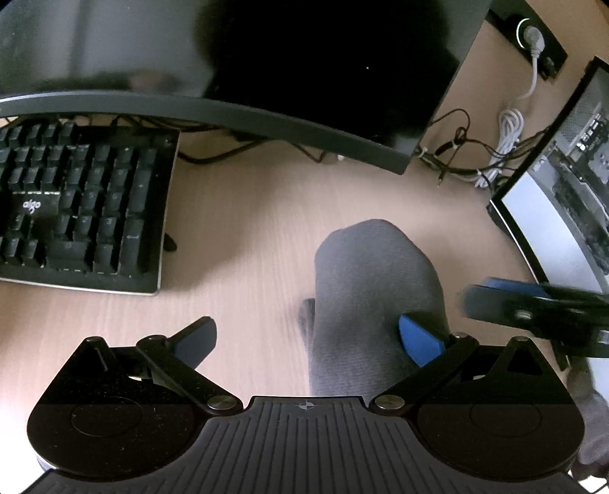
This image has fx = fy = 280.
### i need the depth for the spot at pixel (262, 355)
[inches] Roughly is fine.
Approximately 7 in

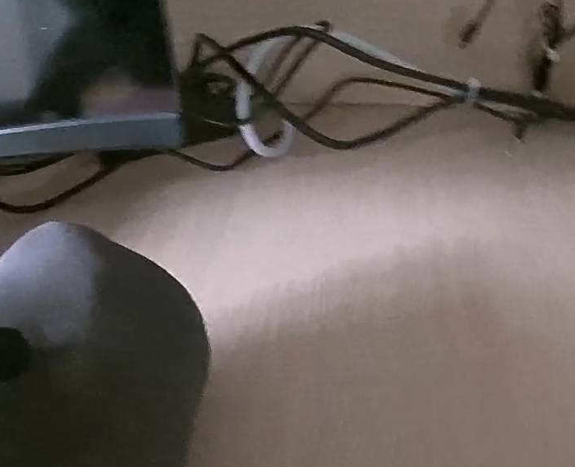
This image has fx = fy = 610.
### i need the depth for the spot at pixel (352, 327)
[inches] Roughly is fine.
Approximately 12 in

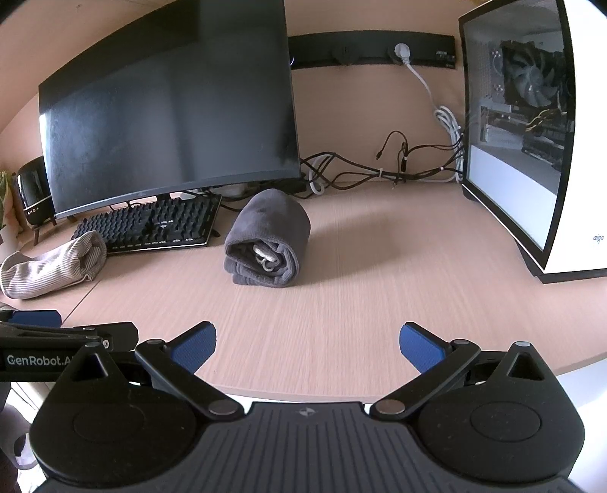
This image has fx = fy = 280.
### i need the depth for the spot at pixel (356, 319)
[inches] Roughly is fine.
Approximately 12 in

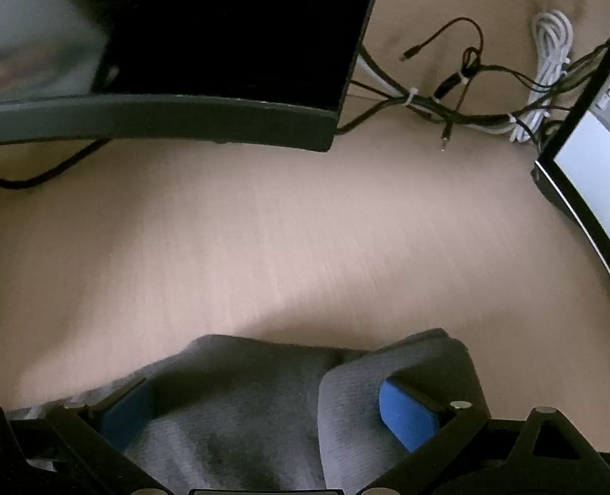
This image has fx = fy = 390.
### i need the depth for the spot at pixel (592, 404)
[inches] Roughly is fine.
Approximately 9 in

